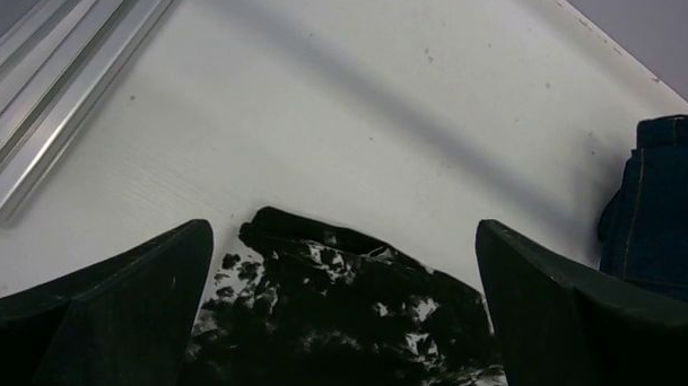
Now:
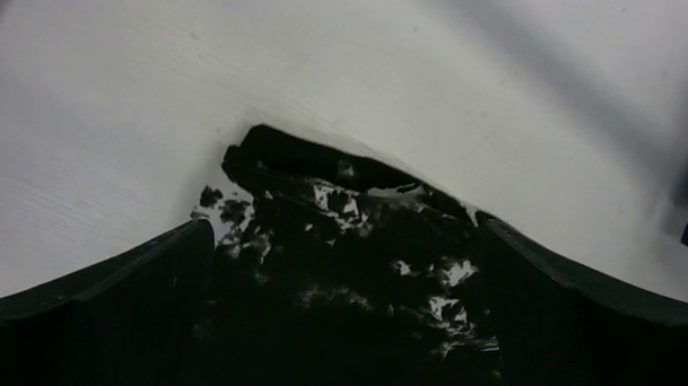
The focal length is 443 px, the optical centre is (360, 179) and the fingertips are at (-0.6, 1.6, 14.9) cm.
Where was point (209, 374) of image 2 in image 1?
out of view
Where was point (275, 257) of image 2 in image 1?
[282, 308]
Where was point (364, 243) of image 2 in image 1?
[350, 289]
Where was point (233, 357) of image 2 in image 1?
out of view
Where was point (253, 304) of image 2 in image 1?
[265, 349]
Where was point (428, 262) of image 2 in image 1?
[401, 301]
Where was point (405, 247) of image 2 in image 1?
[381, 289]
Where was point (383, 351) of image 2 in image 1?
out of view
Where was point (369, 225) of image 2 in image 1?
[353, 273]
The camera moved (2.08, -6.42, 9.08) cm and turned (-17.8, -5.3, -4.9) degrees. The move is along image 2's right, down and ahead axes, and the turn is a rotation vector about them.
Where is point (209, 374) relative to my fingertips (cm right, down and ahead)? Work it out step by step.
Same point in image 1: out of view, so can't triangulate
Estimated depth ≈ 26.9 cm
Right of the camera = (x - centre x) * depth / focal length = (209 - 360) * 26.9 / 443 = -9.2 cm
Down from the camera = (y - centre y) * depth / focal length = (374 - 179) * 26.9 / 443 = 11.8 cm
From the fingertips = (right, down, depth) - fingertips = (-9.2, 11.8, 26.9) - (-0.6, 1.6, 14.9) = (-8.6, 10.2, 12.0) cm
If I closed now, would that point be between the fingertips? no
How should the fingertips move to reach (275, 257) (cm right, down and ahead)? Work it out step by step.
Same point in image 1: (282, 308)
Lens distortion: small
With the camera's turn undone = (282, 308) rotated by (17.8, 5.3, 4.9) degrees = (322, 161)
Parallax in y = 161 - 257 = -96 px
Pixels from centre = 161 - 179 = -18 px
Depth = (focal length * move down - pixels from centre * move ahead) / parallax = (443 * (-6.42) - (-18) * 9.08) / (-96) = (-2844.06 - (-163.44)) / (-96) = -2680.62 / (-96) = 27.9 cm
Right of the camera = (x - centre x) * depth / focal length = (275 - 360) * 27.9 / 443 = -5.4 cm
Down from the camera = (y - centre y) * depth / focal length = (257 - 179) * 27.9 / 443 = 4.9 cm
From the fingertips = (right, down, depth) - fingertips = (-5.4, 4.9, 27.9) - (-0.6, 1.6, 14.9) = (-4.8, 3.3, 13.0) cm
If I closed now, would that point be between the fingertips? no
